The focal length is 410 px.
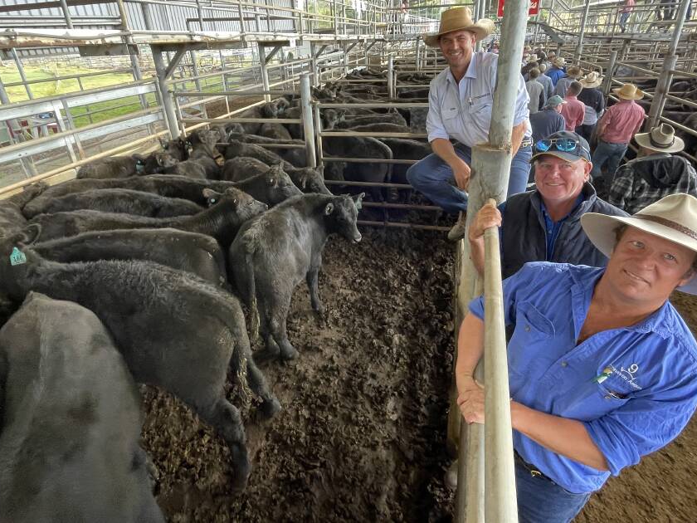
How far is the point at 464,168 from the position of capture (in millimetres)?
3510

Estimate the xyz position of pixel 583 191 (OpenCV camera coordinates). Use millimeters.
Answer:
(1388, -414, 2440)

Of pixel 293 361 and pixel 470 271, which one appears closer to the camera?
pixel 470 271

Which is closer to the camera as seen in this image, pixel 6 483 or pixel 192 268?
pixel 6 483

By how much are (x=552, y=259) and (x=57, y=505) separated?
298cm

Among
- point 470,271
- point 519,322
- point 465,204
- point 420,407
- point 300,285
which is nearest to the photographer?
point 519,322

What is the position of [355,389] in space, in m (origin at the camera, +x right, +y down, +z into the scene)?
(0.06, 1.15, 3.65)

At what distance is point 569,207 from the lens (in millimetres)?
2448

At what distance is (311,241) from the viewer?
14.8 ft

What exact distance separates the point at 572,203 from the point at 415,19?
31302 mm

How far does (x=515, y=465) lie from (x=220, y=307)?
2021mm

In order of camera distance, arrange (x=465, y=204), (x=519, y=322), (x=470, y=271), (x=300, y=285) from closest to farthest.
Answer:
(x=519, y=322), (x=470, y=271), (x=465, y=204), (x=300, y=285)

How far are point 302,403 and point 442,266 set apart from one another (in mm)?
2841

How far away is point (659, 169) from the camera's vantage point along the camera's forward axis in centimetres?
364

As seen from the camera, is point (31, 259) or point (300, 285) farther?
point (300, 285)

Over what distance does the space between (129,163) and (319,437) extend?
536cm

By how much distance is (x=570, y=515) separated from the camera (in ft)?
6.72

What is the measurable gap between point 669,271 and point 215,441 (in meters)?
3.14

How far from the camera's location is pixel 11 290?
3.29m

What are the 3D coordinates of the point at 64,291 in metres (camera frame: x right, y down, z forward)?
(-2.16, 0.23, 3.04)

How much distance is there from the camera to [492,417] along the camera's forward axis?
1.06 metres

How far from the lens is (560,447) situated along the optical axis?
1524 millimetres

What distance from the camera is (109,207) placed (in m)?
4.82
